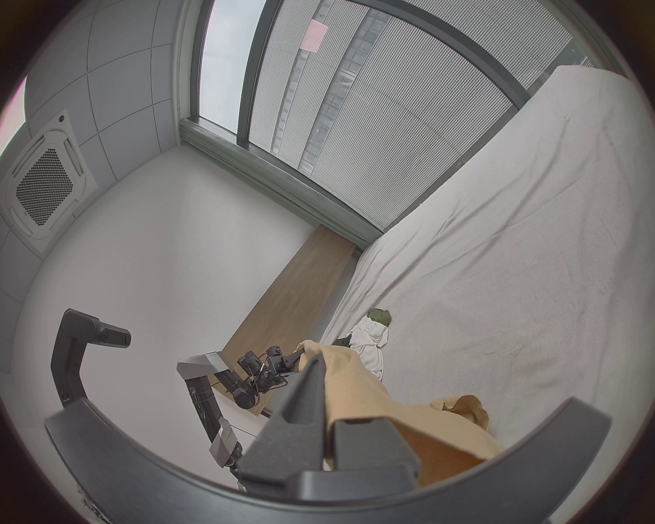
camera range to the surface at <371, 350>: 54.3 cm
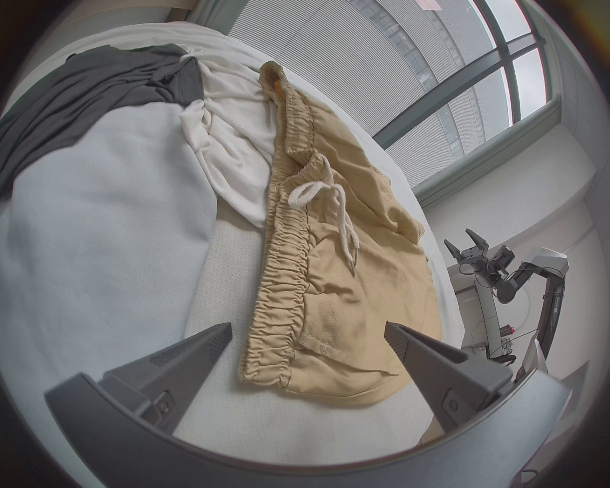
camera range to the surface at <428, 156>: 123.4 cm
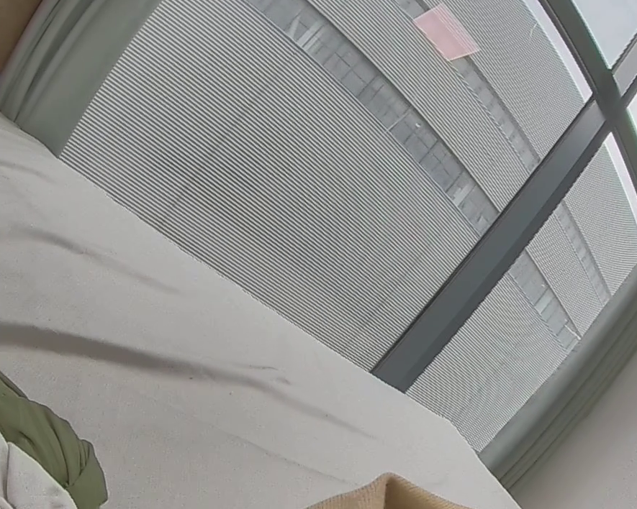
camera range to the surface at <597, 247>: 152.6 cm
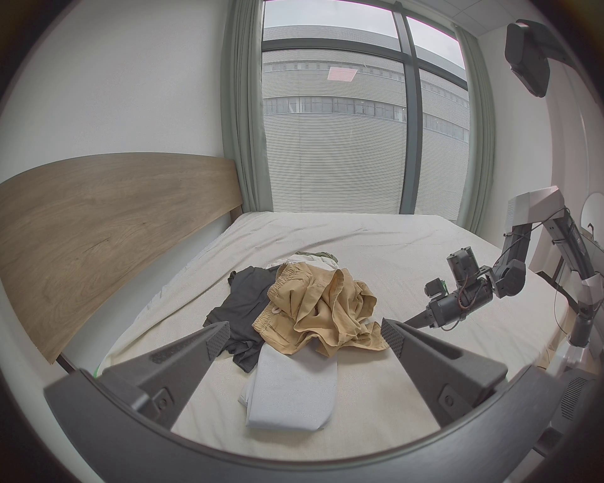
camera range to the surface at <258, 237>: 89.4 cm
